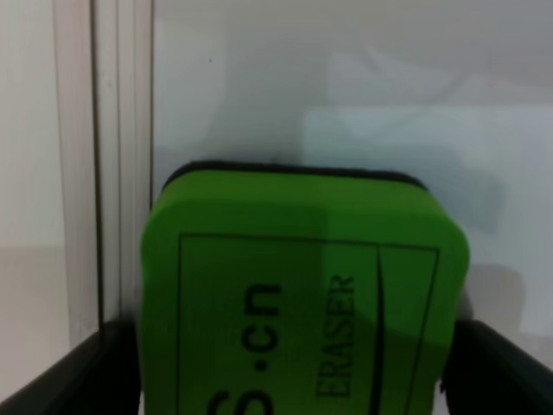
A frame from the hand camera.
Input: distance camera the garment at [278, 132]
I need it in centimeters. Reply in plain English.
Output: I can't tell, because I don't see any garment.
